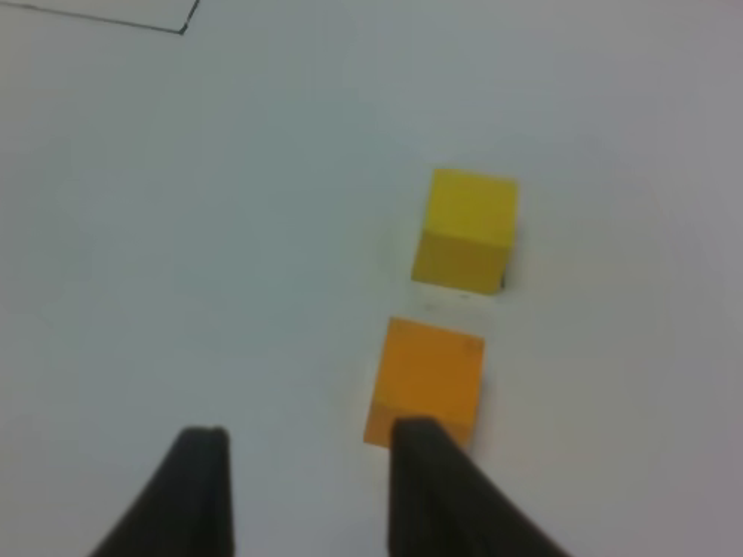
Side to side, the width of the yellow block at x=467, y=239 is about 40 mm.
